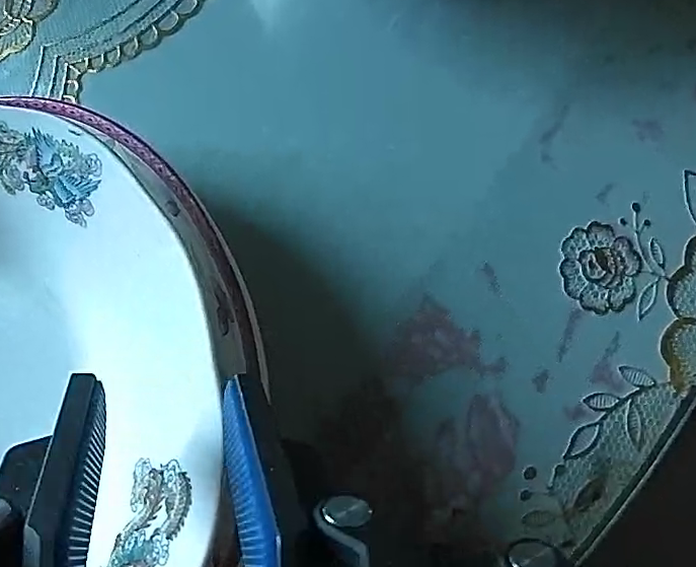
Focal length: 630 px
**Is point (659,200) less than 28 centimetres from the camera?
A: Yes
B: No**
A

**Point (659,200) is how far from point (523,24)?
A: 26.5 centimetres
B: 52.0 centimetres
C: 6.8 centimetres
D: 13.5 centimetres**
C

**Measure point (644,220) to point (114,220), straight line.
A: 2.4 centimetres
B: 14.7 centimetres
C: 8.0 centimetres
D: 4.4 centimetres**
B

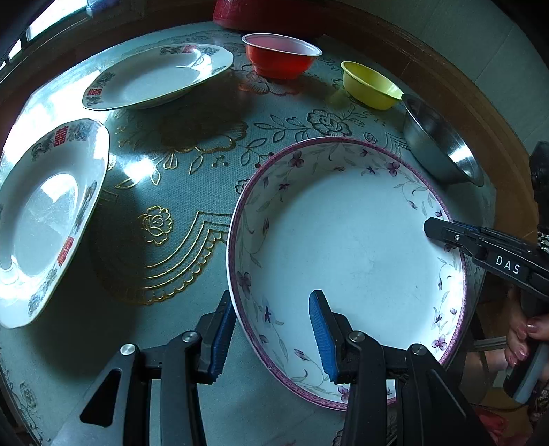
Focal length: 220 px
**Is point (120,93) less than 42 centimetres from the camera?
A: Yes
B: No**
A

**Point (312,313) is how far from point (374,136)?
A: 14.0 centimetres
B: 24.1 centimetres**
B

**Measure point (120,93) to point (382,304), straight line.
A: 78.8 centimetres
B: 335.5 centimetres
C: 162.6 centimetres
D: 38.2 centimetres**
D

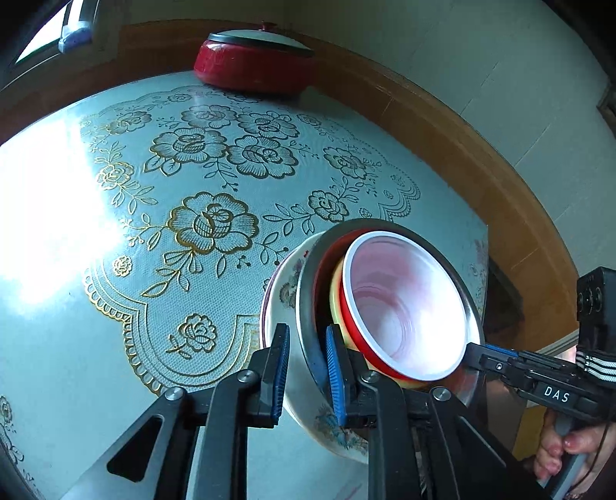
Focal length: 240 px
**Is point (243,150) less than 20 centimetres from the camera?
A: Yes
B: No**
B

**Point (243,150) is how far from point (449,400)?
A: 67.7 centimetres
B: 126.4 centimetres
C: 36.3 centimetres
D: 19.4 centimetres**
C

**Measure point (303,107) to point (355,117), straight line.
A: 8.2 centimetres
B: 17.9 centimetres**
B

